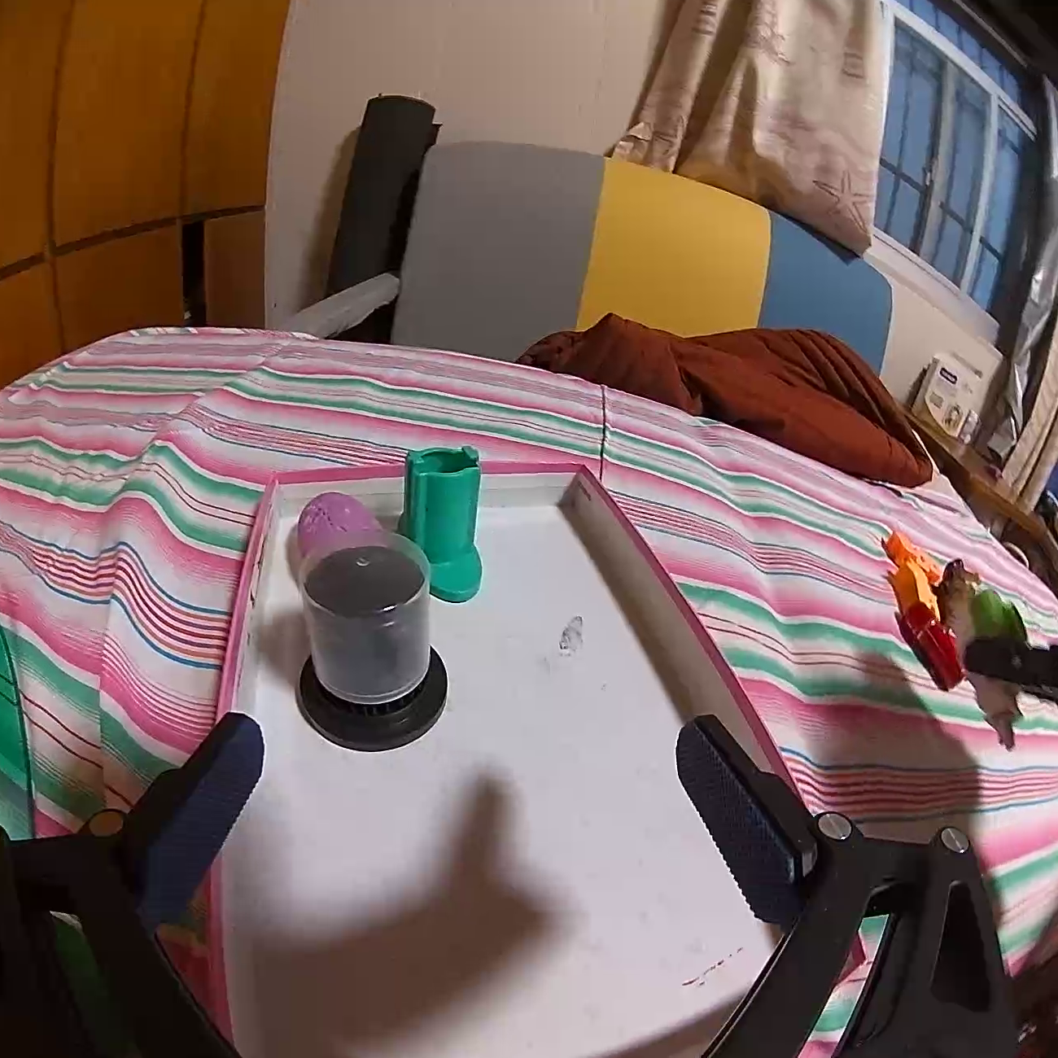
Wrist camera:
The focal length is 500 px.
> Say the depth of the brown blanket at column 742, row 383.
0.492 m
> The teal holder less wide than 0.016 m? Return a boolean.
false
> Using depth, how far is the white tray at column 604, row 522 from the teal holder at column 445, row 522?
0.095 m
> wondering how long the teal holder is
0.073 m
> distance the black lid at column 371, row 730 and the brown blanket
0.551 m
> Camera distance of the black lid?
0.172 m
